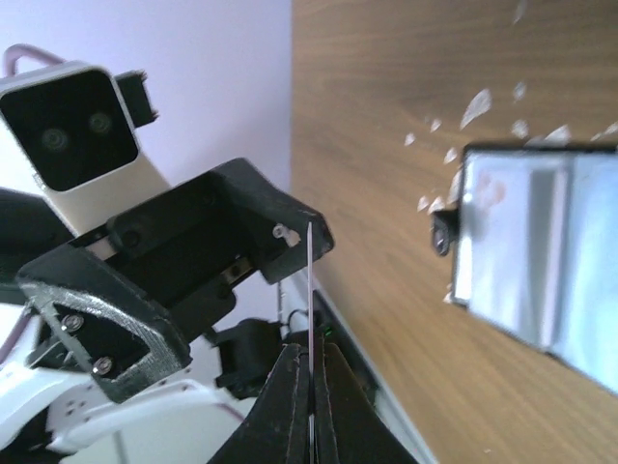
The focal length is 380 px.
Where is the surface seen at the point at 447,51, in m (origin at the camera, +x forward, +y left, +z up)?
(0.244, -0.089, 0.118)

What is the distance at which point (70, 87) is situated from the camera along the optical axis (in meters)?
0.147

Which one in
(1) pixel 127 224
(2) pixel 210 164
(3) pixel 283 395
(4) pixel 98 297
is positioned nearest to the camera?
(3) pixel 283 395

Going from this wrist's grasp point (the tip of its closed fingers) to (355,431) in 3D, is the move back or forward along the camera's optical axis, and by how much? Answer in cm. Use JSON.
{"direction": "back", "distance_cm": 4.0}

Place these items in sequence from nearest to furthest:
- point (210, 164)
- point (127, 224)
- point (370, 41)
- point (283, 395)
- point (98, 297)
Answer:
1. point (283, 395)
2. point (98, 297)
3. point (127, 224)
4. point (370, 41)
5. point (210, 164)

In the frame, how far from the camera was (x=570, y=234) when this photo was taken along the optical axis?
0.165 m

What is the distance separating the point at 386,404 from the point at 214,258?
0.280 meters

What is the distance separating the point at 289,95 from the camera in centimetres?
63.8

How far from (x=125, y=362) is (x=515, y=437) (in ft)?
0.724

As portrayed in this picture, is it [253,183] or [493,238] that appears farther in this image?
[493,238]

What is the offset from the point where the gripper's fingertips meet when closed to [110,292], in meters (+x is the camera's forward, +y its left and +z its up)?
(0.021, 0.063, 0.015)

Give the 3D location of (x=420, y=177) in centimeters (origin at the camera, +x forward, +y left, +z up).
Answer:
(28.8, -8.4, 4.3)

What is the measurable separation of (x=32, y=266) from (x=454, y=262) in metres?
0.226

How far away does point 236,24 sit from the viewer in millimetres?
574

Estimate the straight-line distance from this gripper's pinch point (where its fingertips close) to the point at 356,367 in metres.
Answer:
0.355

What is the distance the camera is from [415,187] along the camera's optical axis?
29.6 cm

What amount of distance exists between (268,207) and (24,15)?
0.571m

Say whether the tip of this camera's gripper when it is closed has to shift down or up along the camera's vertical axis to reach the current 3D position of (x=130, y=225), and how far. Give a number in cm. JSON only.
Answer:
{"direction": "up", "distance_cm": 3.6}

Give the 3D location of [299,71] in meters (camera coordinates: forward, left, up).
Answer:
(0.541, 0.015, 0.233)

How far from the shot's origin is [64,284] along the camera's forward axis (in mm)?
123

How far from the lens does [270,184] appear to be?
0.543 feet

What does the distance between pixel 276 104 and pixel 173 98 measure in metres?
0.165

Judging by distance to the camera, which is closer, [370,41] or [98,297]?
[98,297]

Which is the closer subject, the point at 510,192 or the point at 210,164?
the point at 510,192

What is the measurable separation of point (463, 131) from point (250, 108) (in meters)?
0.460

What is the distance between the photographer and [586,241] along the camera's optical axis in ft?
0.517

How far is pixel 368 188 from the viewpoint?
0.374 metres
